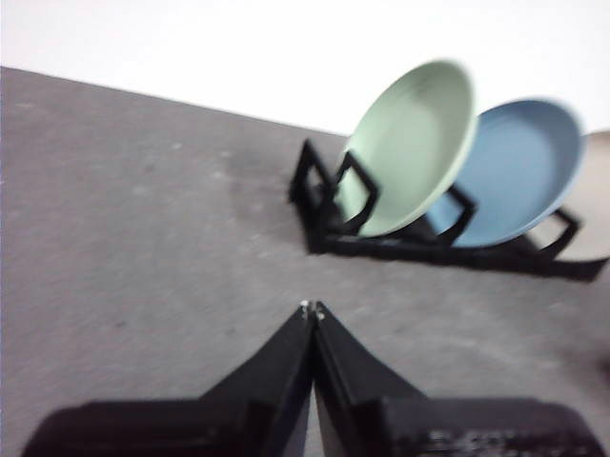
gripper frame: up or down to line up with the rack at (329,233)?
down
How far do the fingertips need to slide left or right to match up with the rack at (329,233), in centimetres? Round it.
2cm to the right
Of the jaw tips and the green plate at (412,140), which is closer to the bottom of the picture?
the jaw tips
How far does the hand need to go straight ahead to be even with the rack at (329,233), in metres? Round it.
0.29m
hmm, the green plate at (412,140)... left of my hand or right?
right
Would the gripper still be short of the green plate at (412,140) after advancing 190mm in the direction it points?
yes
